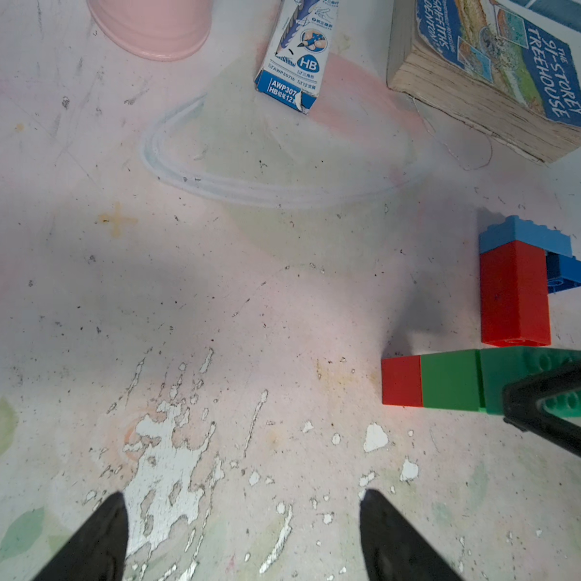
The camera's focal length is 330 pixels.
The gripper is lined up with the book at x=475, y=61 once it moves 205 mm right and 142 mm up.
The gripper is lined up with the blue brick at x=517, y=228 once it moves 226 mm right and 23 mm up.
In the pointing direction, the distance still to close between the jaws and the book at x=475, y=61 is 289 mm.
